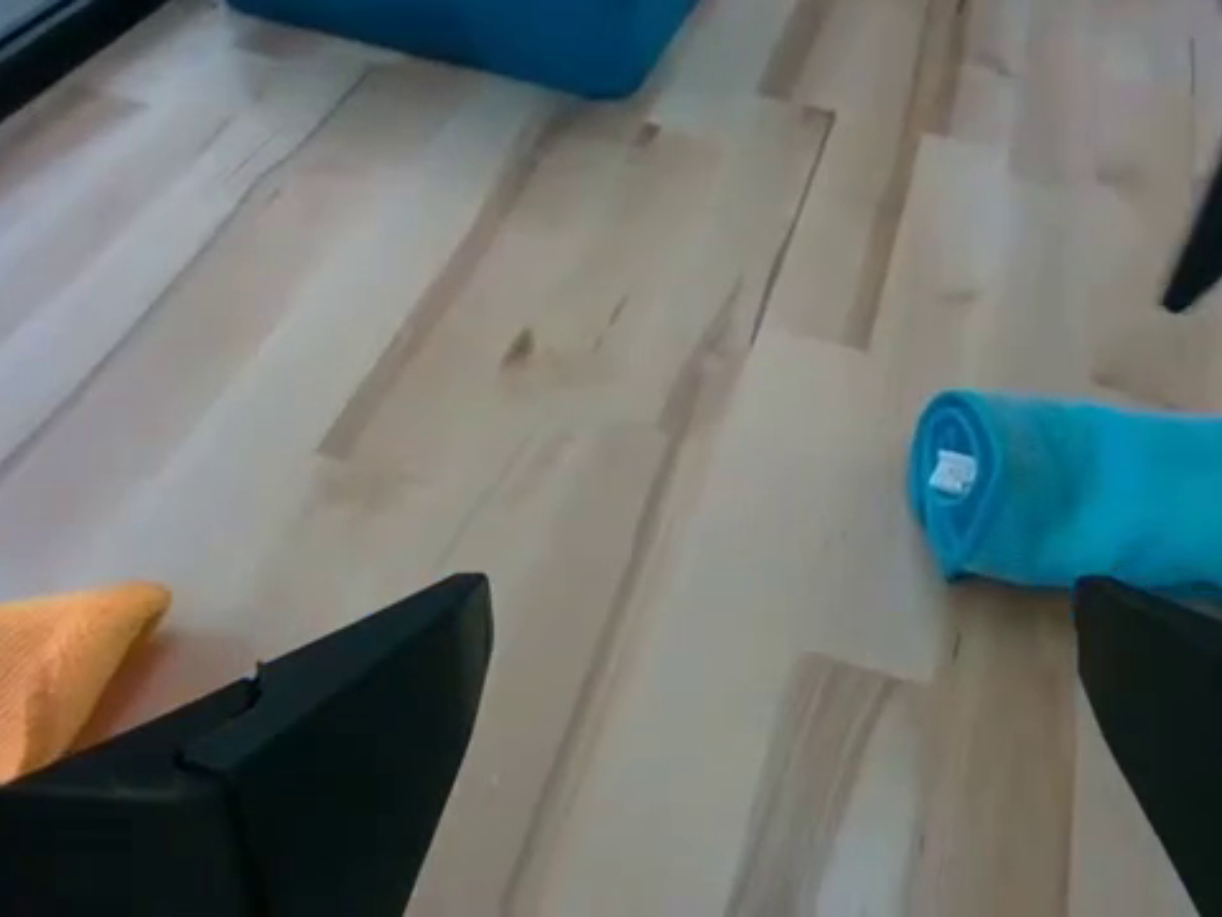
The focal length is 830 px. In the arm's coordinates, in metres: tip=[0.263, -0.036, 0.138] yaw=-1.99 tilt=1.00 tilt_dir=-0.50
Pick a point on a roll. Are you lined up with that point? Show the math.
Roll: pixel (1164, 497)
Where the gripper would land if lowered straight down: (690, 846)
Offset right in the picture: about 0.138 m
Offset up in the picture: about 0.091 m
Picture right, in the arm's axes = (cos(yaw), sin(yaw)) = (cos(-1.99), sin(-1.99)) = (-0.407, -0.913)
Picture up, in the arm's axes = (-sin(yaw), cos(yaw)) = (0.913, -0.407)
Move = offset right * picture right + offset up * picture up = 0.138 * (-0.407, -0.913) + 0.091 * (0.913, -0.407) = (0.027, -0.163) m
Target = tip + move = (0.263, -0.036) + (0.027, -0.163) = (0.290, -0.199) m
Length of the move = sqrt(0.027^2 + (-0.163)^2) = 0.165 m
Lined up (within 0.02 m)? 0.165 >= 0.02, so no
